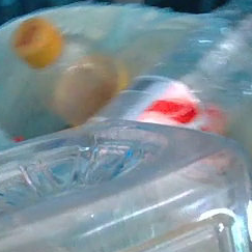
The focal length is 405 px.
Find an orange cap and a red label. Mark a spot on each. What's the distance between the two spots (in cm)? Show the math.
Orange cap: pixel (38, 42), depth ≈ 25.8 cm
Red label: pixel (177, 112), depth ≈ 25.0 cm
Offset across the image ≈ 9.8 cm
Depth offset = 25.8 - 25.0 = 0.8 cm
Distance = √(offset across the image² + depth offset²) = √(9.8² + 0.8²) = 9.8 cm
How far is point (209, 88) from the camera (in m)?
0.273
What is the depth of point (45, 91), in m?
0.322
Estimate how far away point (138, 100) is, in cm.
25.0
